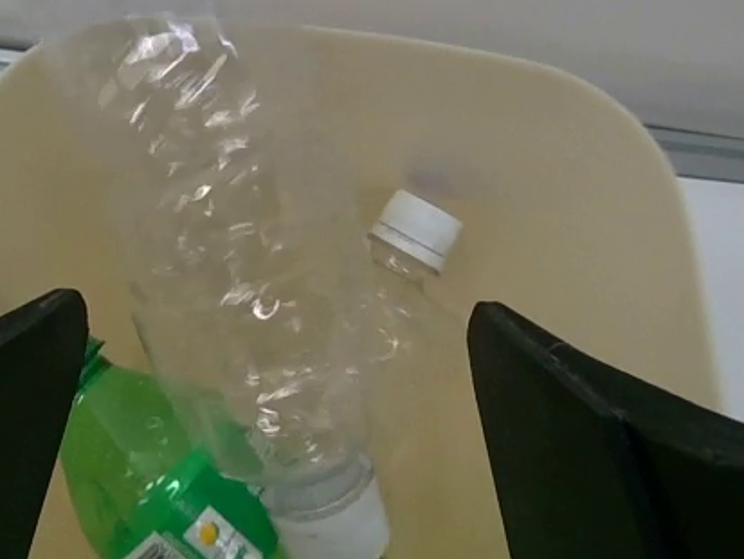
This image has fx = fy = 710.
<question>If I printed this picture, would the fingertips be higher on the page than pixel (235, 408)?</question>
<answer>Yes.</answer>
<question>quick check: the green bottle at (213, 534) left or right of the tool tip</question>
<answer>The answer is left.</answer>
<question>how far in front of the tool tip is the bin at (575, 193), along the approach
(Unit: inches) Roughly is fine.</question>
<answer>Roughly 3 in ahead of the tips.</answer>
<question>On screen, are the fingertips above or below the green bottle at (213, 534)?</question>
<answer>In the 2D image, the fingertips are above the green bottle at (213, 534).</answer>
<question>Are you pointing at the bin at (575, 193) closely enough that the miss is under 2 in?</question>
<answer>No</answer>
